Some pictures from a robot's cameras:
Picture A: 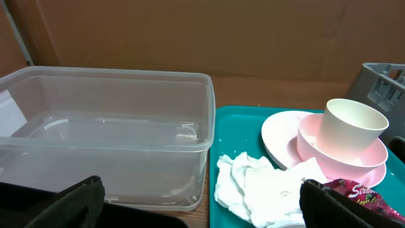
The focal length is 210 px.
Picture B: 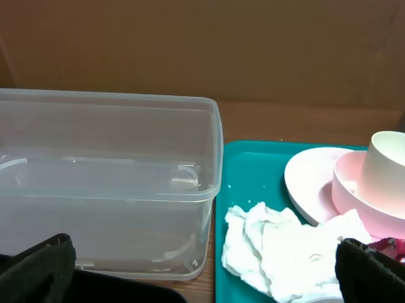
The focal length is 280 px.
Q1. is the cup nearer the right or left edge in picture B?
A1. Right.

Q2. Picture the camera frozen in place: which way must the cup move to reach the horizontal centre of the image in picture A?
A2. Left.

